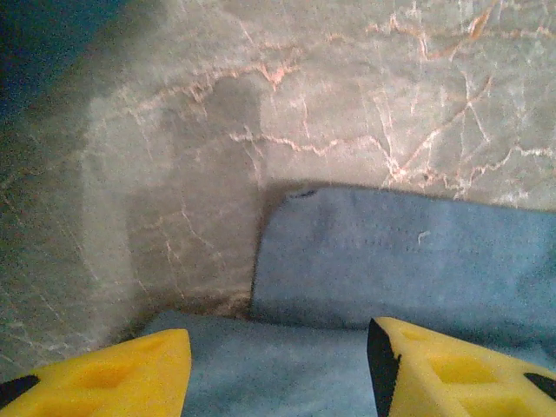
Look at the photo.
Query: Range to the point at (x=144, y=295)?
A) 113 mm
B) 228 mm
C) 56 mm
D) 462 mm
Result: A
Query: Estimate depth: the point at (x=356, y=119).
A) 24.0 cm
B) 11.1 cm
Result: B
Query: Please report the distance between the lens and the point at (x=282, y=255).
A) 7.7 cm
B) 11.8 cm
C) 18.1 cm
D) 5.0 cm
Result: B
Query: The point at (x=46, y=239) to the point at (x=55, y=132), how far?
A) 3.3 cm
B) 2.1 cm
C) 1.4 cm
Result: A
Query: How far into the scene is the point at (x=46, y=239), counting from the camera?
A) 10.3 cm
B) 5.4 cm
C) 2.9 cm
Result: A
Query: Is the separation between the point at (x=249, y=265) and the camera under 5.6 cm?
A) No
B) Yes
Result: A
